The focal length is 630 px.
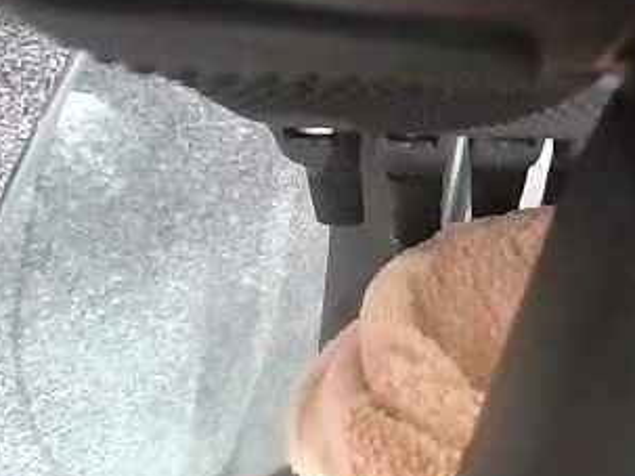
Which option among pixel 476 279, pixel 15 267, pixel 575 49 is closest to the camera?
pixel 575 49

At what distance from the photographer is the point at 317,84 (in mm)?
72

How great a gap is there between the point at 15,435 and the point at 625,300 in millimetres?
645

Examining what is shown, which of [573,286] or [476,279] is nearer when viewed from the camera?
[573,286]

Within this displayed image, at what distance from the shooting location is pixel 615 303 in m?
0.06

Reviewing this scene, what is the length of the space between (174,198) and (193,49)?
57.3 cm

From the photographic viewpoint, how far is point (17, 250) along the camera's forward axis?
22.83 inches

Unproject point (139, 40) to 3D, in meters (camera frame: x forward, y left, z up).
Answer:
(0.067, 0.016, 0.018)

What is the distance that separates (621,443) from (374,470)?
4.7cm

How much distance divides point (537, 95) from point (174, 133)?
0.57 m

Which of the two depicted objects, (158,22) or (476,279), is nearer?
(158,22)

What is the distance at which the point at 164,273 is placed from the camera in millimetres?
641

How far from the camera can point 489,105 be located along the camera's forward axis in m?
0.07

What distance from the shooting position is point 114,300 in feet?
2.05

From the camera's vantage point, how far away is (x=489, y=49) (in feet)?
0.19

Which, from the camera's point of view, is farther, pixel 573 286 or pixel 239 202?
pixel 239 202

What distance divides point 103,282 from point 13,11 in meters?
0.58

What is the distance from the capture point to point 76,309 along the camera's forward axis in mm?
612

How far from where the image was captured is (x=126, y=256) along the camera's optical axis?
62.1 centimetres

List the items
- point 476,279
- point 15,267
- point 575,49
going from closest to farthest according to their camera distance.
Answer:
point 575,49, point 476,279, point 15,267

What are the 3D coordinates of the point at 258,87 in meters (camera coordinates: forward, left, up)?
(0.075, 0.006, 0.016)

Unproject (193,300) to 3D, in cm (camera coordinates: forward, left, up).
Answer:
(66.2, 11.7, -6.4)

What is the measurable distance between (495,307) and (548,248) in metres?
0.03
